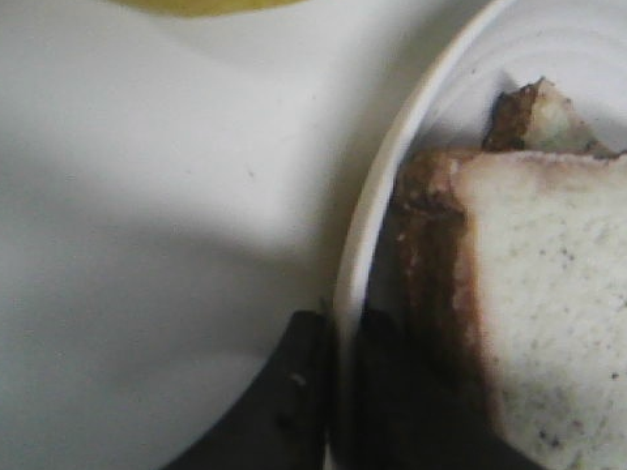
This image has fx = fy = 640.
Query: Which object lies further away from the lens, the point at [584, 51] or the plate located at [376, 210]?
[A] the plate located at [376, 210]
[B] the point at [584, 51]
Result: [B]
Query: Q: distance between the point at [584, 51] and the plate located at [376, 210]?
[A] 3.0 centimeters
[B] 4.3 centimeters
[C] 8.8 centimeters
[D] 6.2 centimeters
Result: [C]
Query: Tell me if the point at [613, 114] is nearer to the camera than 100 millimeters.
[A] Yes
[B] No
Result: [B]
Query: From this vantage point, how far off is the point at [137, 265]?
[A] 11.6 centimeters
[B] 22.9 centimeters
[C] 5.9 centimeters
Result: [A]
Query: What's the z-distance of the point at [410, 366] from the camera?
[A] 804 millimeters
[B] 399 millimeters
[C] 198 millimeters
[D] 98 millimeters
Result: [D]
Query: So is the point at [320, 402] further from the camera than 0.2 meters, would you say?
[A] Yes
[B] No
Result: [B]
